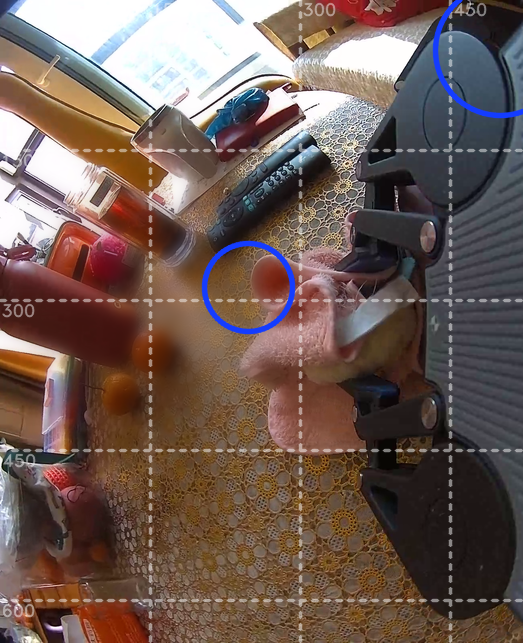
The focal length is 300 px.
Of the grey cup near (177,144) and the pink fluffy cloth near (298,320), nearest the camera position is the pink fluffy cloth.
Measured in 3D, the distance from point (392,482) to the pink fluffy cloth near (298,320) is 7.6 centimetres.
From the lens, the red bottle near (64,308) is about 31.1 centimetres away.
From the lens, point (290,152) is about 30.0 centimetres away.
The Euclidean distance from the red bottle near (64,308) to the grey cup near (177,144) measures 26.9 centimetres.
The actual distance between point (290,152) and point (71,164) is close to 268.2 centimetres.
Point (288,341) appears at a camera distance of 12.9 centimetres.
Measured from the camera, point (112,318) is 36.5 centimetres away.
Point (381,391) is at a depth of 9.6 centimetres.
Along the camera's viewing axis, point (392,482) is 6.9 centimetres out.
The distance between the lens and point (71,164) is 193.0 centimetres.
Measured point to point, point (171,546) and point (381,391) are 27.7 centimetres apart.
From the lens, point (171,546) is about 23.1 centimetres away.
